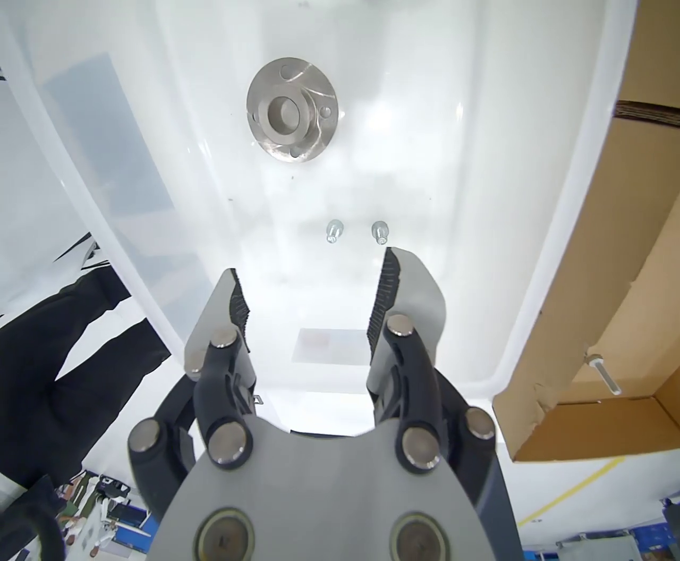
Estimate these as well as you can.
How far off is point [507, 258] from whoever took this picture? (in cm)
About 19.3 centimeters.
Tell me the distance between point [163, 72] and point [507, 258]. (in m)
About 0.272 meters.
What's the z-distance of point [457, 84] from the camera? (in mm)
About 136 millimeters.
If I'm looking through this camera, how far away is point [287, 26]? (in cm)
About 13.3 centimeters.
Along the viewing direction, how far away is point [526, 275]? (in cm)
About 19.9 centimeters.
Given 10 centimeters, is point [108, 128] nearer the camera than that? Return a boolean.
False
